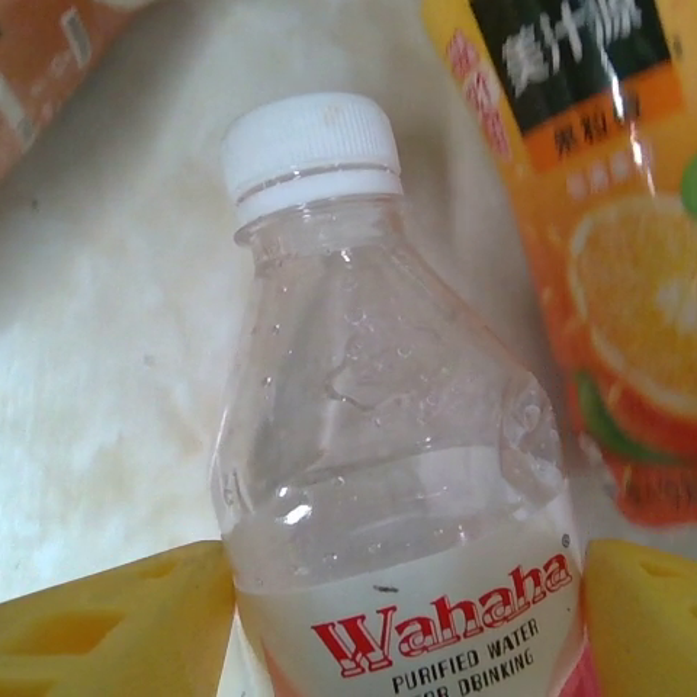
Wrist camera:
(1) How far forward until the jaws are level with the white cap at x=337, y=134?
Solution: The approach-axis offset between the TCP and the white cap at x=337, y=134 is 0.029 metres.
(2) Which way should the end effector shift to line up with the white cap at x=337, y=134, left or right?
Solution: In the photo, the white cap at x=337, y=134 is found to the left of the gripper.
